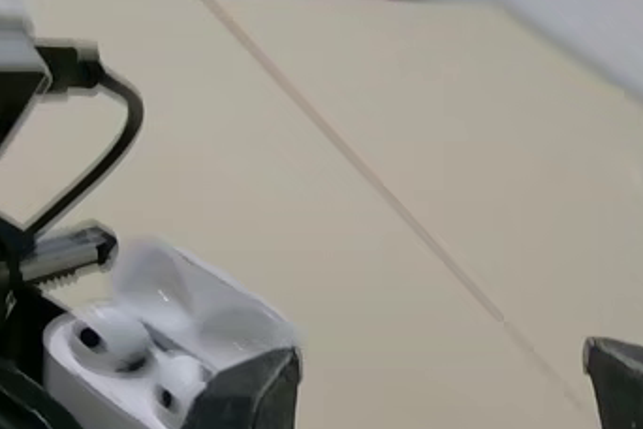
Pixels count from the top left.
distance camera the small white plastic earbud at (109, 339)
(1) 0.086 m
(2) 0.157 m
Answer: 2
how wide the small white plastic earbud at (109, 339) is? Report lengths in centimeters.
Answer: 1.7 cm
